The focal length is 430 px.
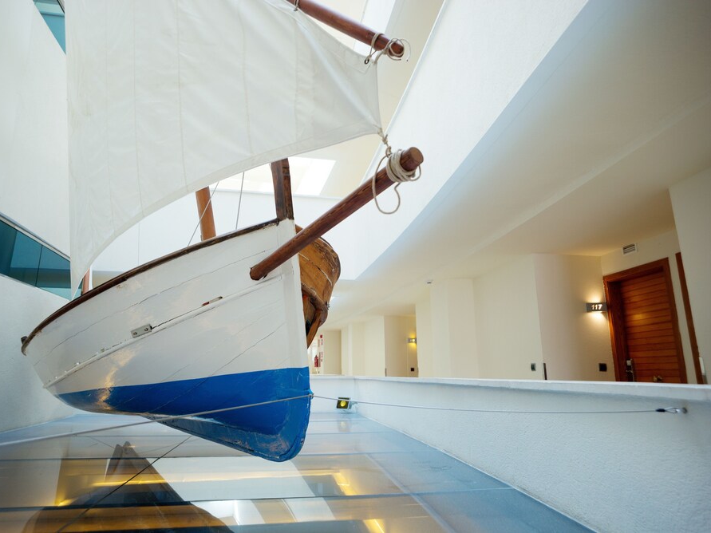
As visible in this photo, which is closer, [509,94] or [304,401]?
[304,401]

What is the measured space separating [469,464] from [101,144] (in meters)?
3.04

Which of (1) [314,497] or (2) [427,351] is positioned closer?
(1) [314,497]

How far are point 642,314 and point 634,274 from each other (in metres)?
0.49

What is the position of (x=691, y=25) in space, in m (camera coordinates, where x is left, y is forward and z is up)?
(-1.60, 2.10, 1.15)

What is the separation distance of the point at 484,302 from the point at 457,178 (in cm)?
379

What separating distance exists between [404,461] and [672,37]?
9.40 feet

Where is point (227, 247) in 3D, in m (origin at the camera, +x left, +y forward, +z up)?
(0.65, 2.17, 0.10)

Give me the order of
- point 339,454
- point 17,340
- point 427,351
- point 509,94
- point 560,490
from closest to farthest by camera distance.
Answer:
point 560,490
point 509,94
point 339,454
point 17,340
point 427,351

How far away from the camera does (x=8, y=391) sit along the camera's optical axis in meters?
4.16

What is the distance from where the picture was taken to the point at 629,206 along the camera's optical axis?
4.26m

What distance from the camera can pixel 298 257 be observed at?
2332 millimetres

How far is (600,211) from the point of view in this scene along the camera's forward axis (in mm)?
4391

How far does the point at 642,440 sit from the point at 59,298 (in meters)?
6.10

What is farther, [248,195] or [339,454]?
[248,195]

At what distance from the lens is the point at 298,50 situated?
1.85 meters

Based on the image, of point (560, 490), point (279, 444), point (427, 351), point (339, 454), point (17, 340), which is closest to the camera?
point (560, 490)

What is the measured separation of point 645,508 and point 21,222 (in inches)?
210

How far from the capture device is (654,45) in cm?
227

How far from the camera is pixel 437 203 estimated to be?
167 inches

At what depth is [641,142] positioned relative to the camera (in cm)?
319

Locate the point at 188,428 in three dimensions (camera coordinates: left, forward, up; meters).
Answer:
(1.17, 2.98, -1.14)

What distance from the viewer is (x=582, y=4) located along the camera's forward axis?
198cm
